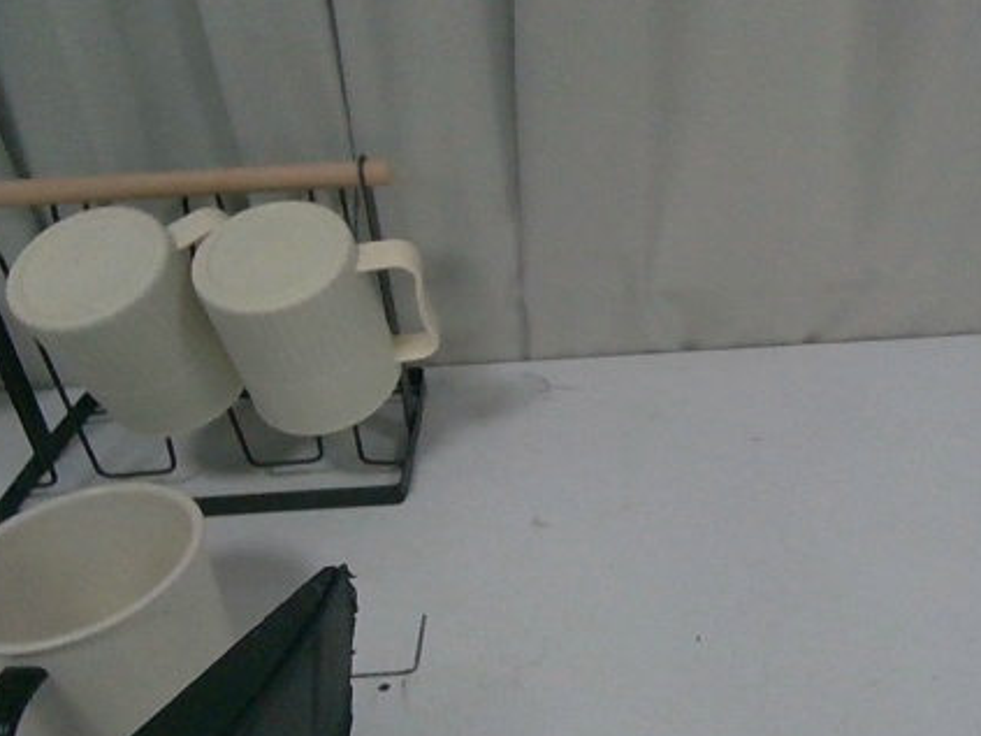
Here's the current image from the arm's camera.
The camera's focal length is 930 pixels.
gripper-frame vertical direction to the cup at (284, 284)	down
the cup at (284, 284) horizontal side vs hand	left
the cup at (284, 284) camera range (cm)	42
